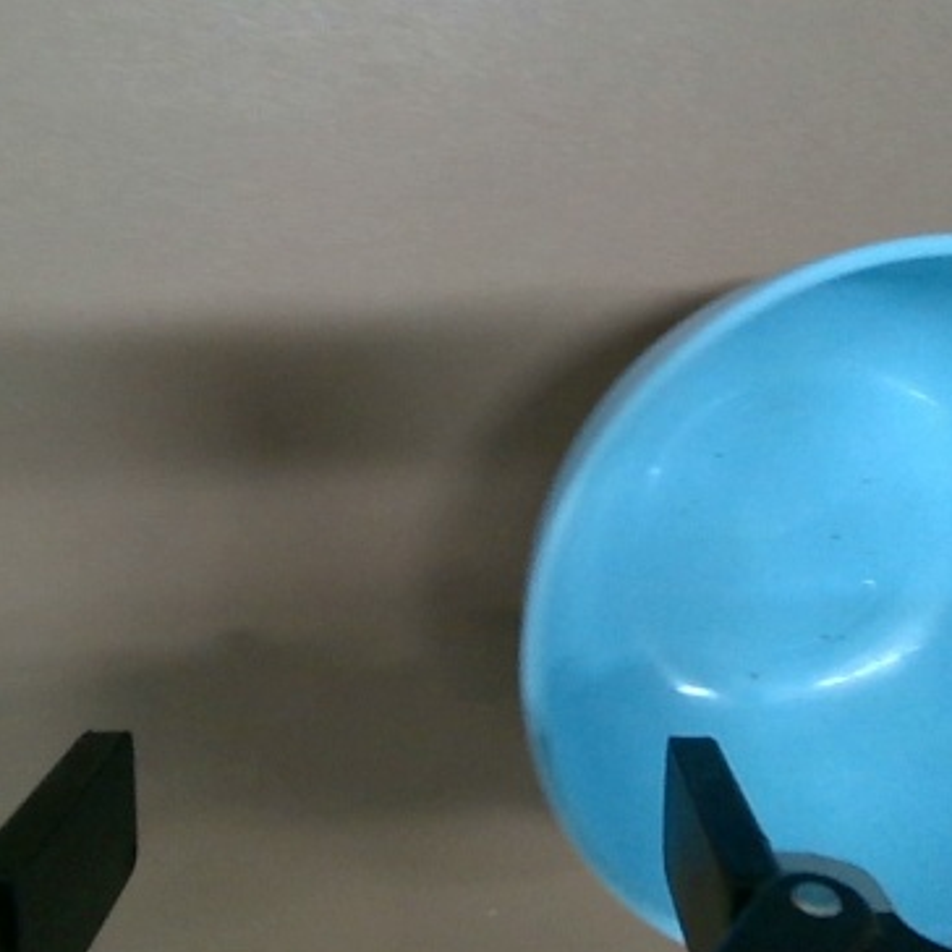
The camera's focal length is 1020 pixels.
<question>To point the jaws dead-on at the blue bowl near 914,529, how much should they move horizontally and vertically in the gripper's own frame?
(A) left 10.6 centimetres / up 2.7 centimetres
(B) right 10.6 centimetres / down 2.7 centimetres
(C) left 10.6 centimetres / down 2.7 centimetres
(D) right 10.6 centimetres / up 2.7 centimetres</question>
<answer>(D) right 10.6 centimetres / up 2.7 centimetres</answer>
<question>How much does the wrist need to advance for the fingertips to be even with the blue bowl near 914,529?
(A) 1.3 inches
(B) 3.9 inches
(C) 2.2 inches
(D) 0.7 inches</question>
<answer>(C) 2.2 inches</answer>
